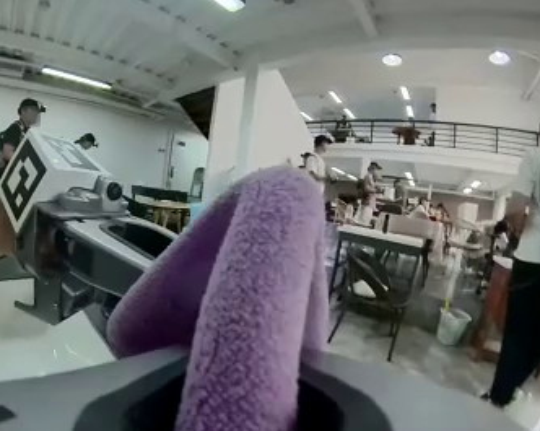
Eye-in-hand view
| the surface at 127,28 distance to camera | 236.3 cm. |
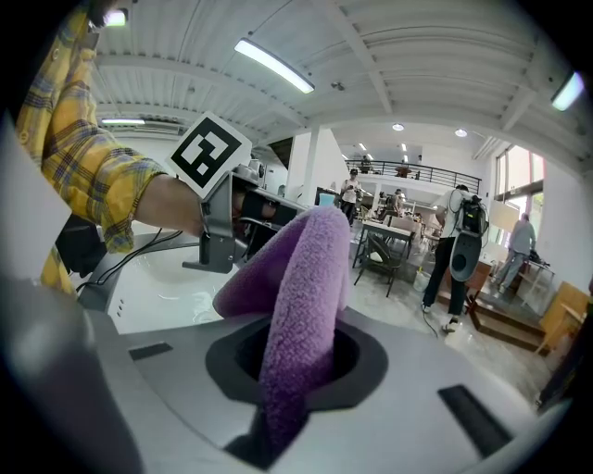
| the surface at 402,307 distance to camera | 129.6 cm. |
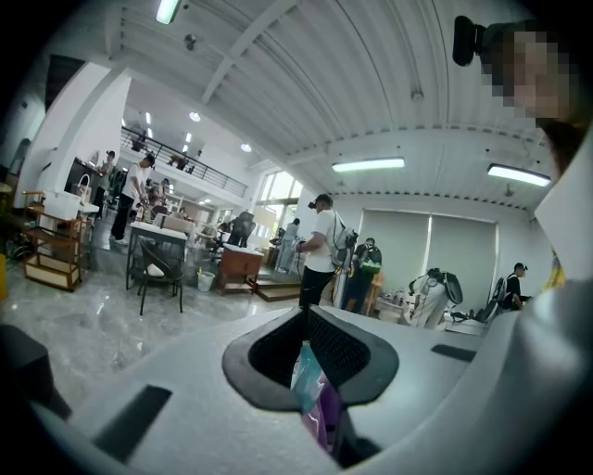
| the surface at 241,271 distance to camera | 210.9 cm. |
